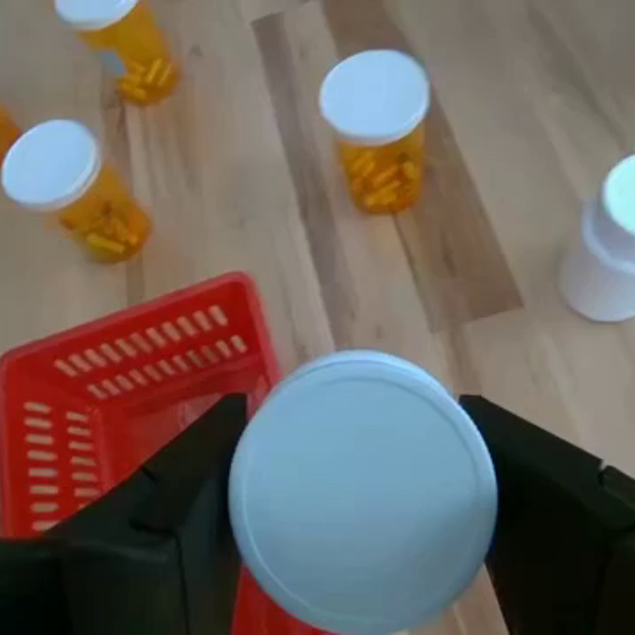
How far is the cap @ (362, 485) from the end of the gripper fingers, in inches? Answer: 1.3
